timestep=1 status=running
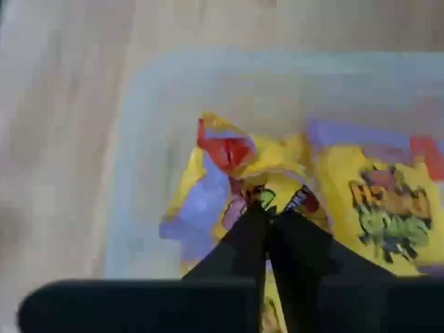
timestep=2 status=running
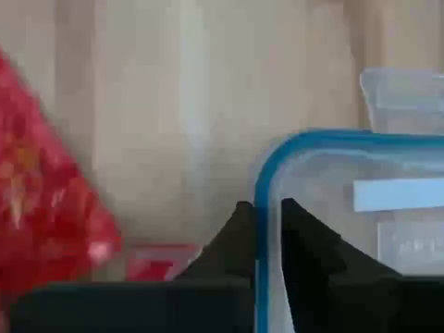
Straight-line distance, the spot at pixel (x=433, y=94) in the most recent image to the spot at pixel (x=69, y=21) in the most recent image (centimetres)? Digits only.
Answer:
13.3
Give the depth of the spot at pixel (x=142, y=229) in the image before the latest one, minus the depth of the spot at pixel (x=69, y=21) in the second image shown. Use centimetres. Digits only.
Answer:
9.3
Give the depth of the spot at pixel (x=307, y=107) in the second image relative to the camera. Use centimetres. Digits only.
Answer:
10.5
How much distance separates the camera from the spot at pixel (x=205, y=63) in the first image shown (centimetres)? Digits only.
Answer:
18.9
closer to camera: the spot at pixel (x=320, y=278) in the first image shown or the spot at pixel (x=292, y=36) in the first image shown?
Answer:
spot at pixel (x=320, y=278) in the first image shown
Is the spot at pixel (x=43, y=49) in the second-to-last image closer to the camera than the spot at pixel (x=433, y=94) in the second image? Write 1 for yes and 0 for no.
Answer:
0
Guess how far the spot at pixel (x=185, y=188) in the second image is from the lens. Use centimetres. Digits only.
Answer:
10.0
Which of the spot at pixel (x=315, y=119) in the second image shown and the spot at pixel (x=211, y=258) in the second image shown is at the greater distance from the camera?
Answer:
spot at pixel (x=315, y=119) in the second image shown
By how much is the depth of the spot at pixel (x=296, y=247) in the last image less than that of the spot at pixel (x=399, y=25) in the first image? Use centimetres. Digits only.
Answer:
9.1
